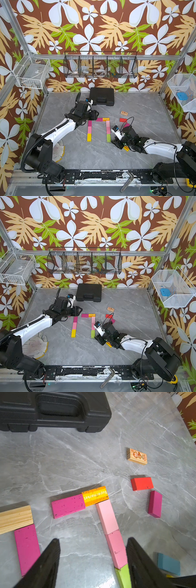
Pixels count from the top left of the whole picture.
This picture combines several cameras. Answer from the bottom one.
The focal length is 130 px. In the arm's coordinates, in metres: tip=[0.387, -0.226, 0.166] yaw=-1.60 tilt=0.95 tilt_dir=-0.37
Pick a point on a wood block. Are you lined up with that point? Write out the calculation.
Wood block: at (9, 521)
Spot straight below the gripper: (57, 537)
Error right in the image ≈ -0.077 m
Error up in the image ≈ 0.024 m
Image right, in the arm's axes = (cos(yaw), sin(yaw)) = (cos(-1.60), sin(-1.60)) = (-0.029, -1.000)
Image up, in the arm's axes = (-sin(yaw), cos(yaw)) = (1.000, -0.029)
Move = error right × image right + error up × image up = -0.077 × (-0.029, -1.000) + 0.024 × (1.000, -0.029) = (0.026, 0.076) m
New position = tip + move = (0.387, -0.226) + (0.026, 0.076) = (0.413, -0.150) m
Distance to move = √(0.026² + 0.076²) = 0.080 m
Lined up (within 0.02 m)? 0.080 ≥ 0.02, so no
